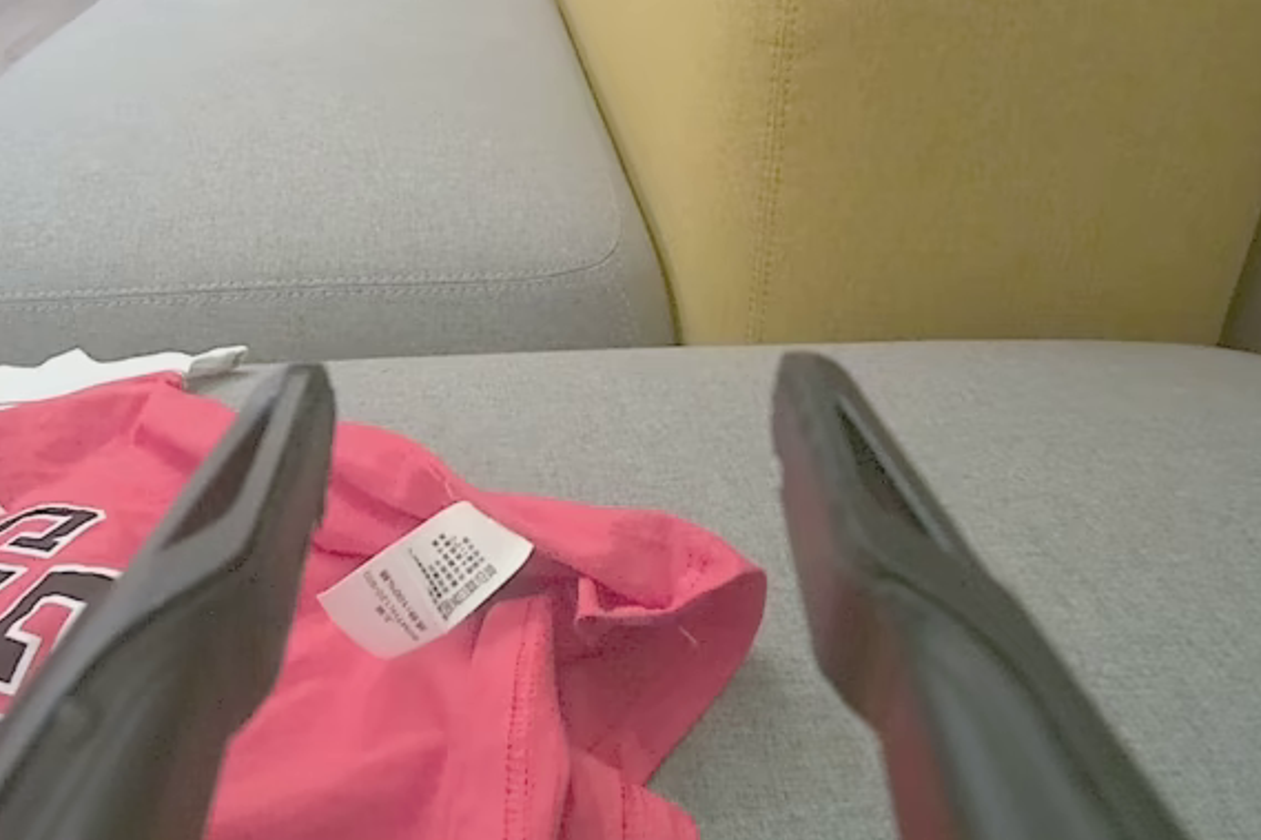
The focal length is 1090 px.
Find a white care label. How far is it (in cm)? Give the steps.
Position in the image: (453, 564)
Endpoints: (351, 635), (503, 527)
Span in pixels = sqrt((503 - 351)^2 + (635 - 527)^2) = 186 px
Real span ≈ 4.7 cm
Distance = focal length * real span / span in pixels = 1090 * 4.7 / 186 = 27.5 cm
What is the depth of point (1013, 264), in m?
0.590
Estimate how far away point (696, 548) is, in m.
0.286
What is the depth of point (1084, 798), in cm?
6.4
